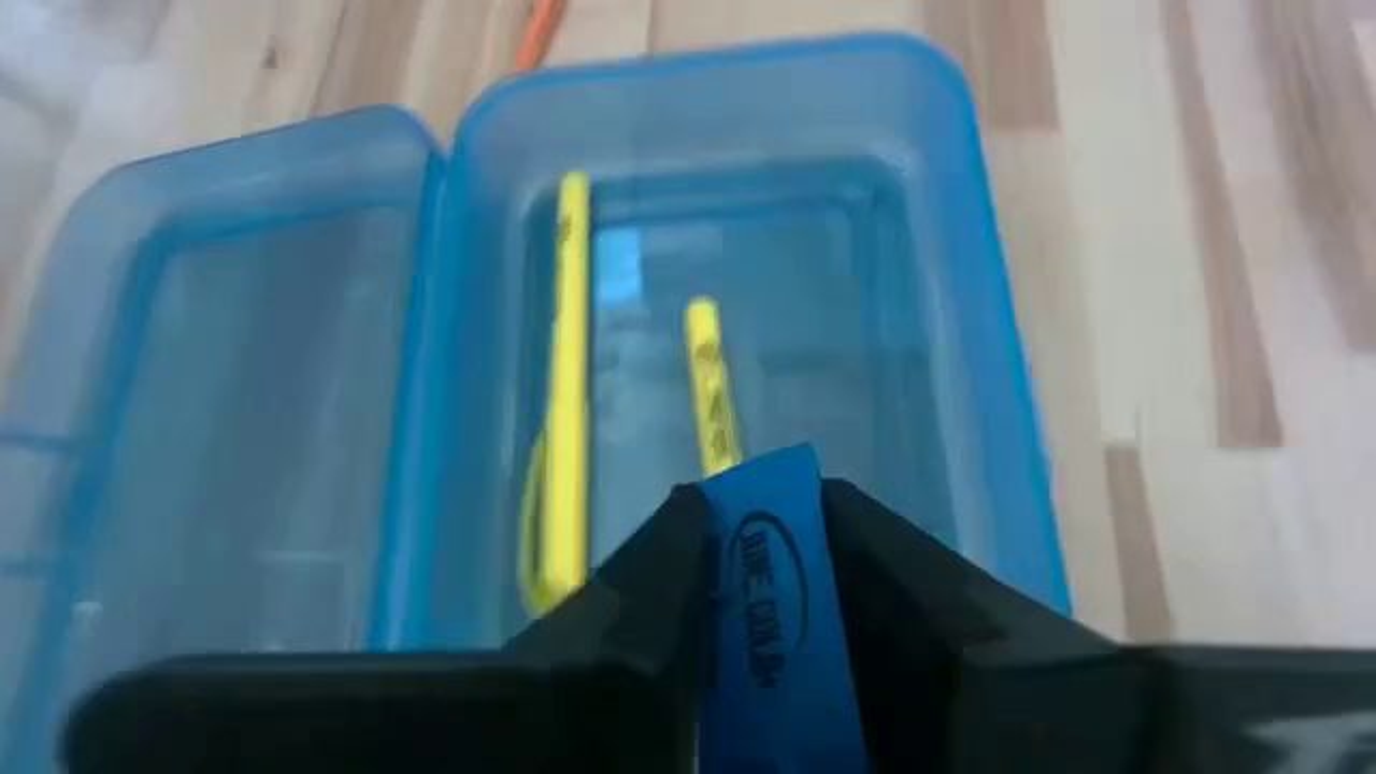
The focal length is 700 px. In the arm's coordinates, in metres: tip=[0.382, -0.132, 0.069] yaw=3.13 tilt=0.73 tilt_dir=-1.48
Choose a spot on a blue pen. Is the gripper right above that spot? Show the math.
Blue pen: pixel (766, 588)
Spot straight below the gripper: (759, 515)
Offset right in the picture ≈ 0.000 m
Offset up in the picture ≈ -0.014 m
Picture right, in the arm's axes = (cos(yaw), sin(yaw)) = (cos(3.13), sin(3.13)) = (-1.000, 0.012)
Picture up, in the arm's axes = (-sin(yaw), cos(yaw)) = (-0.012, -1.000)
Move = offset right × picture right + offset up × picture up = 0.000 × (-1.000, 0.012) + (-0.014) × (-0.012, -1.000) = (0.000, 0.014) m
Target = tip + move = (0.382, -0.132) + (0.000, 0.014) = (0.382, -0.118) m
Length of the move = √(0.000² + 0.014²) = 0.014 m
Lined up (within 0.02 m)? 0.014 < 0.02, so yes
